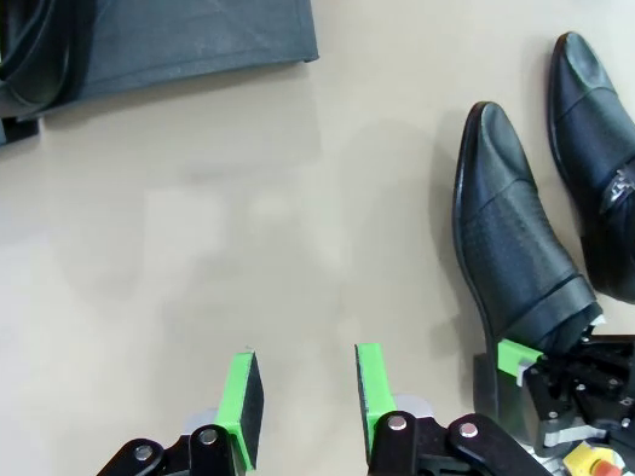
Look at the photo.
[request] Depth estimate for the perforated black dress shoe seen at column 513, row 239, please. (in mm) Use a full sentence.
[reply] Along the camera's viewing axis, the perforated black dress shoe seen at column 513, row 239 is 296 millimetres out.
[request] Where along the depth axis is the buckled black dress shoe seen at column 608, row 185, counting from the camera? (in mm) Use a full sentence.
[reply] The camera sees the buckled black dress shoe seen at column 608, row 185 at a depth of 335 millimetres.
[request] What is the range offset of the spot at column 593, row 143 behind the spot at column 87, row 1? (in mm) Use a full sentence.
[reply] The additional distance from the camera to the spot at column 593, row 143, beyond the spot at column 87, row 1, is 111 millimetres.
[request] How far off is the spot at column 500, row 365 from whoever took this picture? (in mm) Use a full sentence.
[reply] The depth of the spot at column 500, row 365 is 313 millimetres.
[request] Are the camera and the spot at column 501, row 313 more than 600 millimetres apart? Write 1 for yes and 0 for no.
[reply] 0
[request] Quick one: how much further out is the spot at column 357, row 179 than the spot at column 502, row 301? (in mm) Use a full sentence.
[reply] The depth of the spot at column 357, row 179 exceeds that of the spot at column 502, row 301 by 51 millimetres.
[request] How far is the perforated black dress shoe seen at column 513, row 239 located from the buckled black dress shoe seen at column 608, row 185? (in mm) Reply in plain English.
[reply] Straight-line distance, the perforated black dress shoe seen at column 513, row 239 to the buckled black dress shoe seen at column 608, row 185: 138 millimetres.
